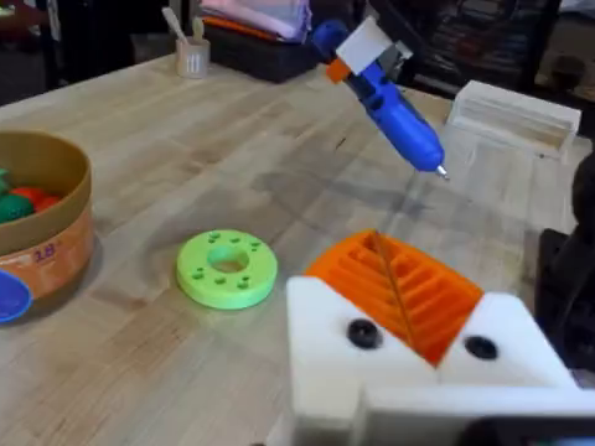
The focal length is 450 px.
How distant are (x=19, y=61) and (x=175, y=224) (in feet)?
10.79

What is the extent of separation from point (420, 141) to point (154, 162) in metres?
0.31

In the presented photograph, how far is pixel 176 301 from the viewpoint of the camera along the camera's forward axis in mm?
372

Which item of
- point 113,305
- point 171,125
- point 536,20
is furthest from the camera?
point 536,20

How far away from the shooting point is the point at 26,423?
10.57 inches

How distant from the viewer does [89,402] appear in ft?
0.94

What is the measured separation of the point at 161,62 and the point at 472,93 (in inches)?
22.46

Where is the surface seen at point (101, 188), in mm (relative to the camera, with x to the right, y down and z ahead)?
(-219, -38, 488)

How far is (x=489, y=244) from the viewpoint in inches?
20.46

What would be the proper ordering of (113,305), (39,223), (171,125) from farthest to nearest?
(171,125), (113,305), (39,223)

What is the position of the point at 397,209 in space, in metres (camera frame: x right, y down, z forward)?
(0.118, -0.015, 0.550)

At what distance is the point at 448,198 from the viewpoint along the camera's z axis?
593mm

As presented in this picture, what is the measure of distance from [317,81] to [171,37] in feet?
5.82

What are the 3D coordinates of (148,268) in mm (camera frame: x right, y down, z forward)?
(-135, 41, 398)

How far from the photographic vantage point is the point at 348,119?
29.89 inches

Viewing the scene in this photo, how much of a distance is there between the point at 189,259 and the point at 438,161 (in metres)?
0.29

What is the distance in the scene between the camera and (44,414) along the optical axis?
0.903 feet

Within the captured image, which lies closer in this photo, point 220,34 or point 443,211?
point 443,211

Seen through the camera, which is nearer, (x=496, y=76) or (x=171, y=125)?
(x=171, y=125)

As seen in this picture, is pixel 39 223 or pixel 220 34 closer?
pixel 39 223

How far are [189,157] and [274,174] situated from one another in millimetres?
112

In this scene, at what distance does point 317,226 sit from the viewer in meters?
0.49

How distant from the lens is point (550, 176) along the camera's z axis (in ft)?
2.28
